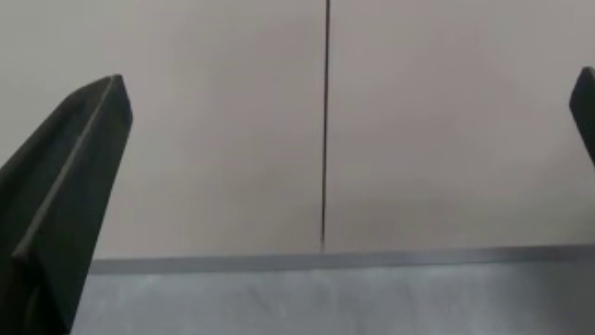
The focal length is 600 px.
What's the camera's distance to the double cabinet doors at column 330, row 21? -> It's roughly 0.510 m from the lens.
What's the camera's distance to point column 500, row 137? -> It's roughly 0.634 m from the lens.
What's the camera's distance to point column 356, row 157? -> It's roughly 0.651 m from the lens.
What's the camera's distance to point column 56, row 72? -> It's roughly 0.535 m from the lens.
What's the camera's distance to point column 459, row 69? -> It's roughly 0.559 m from the lens.
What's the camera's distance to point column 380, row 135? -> It's roughly 0.625 m from the lens.
